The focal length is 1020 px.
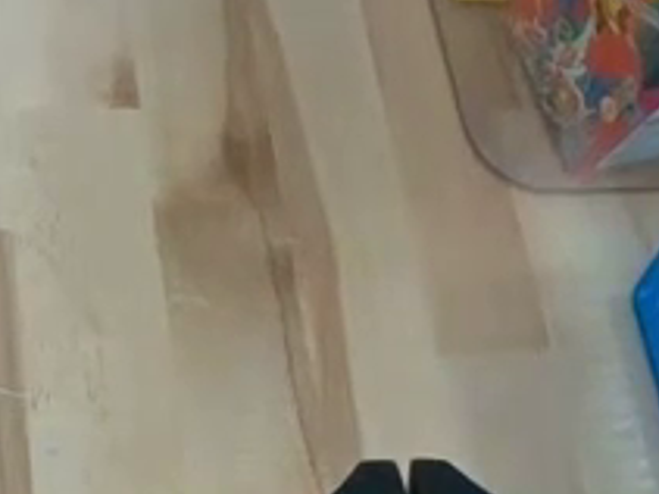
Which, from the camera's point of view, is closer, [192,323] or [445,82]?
[192,323]

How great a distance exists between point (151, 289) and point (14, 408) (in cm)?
5.6

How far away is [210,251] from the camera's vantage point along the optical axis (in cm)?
33.3

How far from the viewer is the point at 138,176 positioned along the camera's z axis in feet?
1.107

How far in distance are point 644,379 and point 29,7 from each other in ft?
0.819

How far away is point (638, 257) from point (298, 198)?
0.132m

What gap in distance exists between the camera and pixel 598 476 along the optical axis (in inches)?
13.29

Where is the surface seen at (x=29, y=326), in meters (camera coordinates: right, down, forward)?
(-0.090, 0.024, 0.304)

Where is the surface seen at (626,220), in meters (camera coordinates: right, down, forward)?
(0.113, -0.010, 0.391)

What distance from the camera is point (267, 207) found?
13.64 inches

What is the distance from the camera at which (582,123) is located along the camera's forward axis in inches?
14.82

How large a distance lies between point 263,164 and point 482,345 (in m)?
0.097

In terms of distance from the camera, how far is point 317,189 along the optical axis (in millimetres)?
355

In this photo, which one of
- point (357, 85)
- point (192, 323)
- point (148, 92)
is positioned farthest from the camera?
point (357, 85)

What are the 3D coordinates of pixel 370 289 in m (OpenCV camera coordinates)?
(0.014, 0.015, 0.344)

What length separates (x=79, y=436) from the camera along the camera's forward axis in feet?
0.963

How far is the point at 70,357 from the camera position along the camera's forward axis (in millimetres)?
303

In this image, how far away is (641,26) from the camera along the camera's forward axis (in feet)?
1.108

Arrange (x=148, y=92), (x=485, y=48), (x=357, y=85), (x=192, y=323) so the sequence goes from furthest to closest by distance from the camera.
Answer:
(x=485, y=48)
(x=357, y=85)
(x=148, y=92)
(x=192, y=323)

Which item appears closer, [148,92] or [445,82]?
[148,92]

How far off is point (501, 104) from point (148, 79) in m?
0.134

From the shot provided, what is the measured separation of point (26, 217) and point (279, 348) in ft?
0.291
